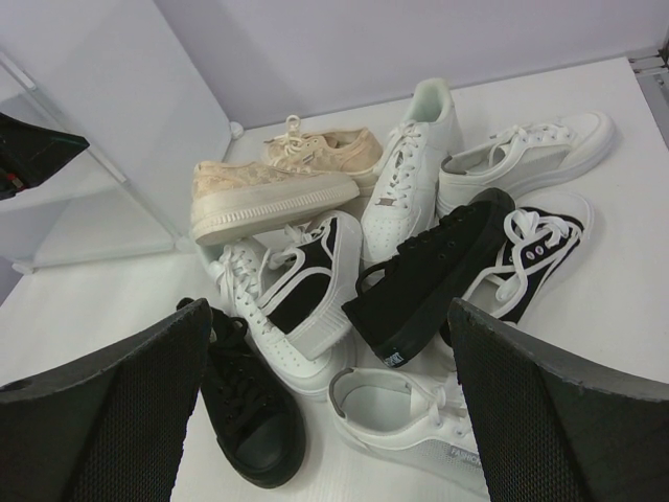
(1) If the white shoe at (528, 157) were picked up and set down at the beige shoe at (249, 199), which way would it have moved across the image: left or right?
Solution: left
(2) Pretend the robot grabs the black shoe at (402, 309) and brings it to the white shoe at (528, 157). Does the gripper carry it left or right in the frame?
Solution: right
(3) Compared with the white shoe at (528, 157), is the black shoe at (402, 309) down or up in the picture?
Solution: down
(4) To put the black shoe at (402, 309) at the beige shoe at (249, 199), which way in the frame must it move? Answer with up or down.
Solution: up
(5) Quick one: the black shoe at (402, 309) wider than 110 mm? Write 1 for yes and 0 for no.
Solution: 0
